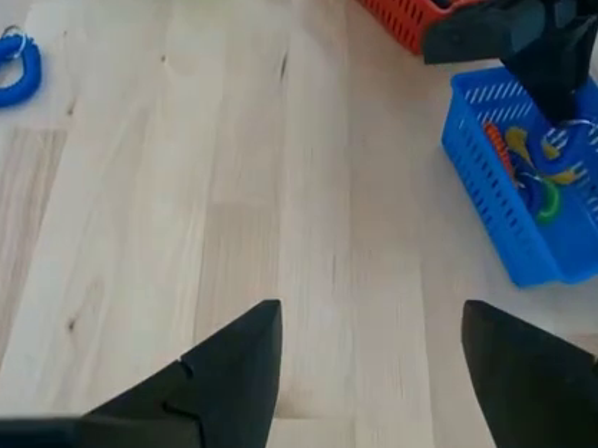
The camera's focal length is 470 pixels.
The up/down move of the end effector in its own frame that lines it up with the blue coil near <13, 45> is 7 centimeters up.
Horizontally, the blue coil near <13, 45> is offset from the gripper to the left.
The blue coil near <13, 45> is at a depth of 31 centimeters.
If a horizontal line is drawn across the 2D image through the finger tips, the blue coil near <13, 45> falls above it.
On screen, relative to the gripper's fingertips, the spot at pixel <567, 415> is lower.
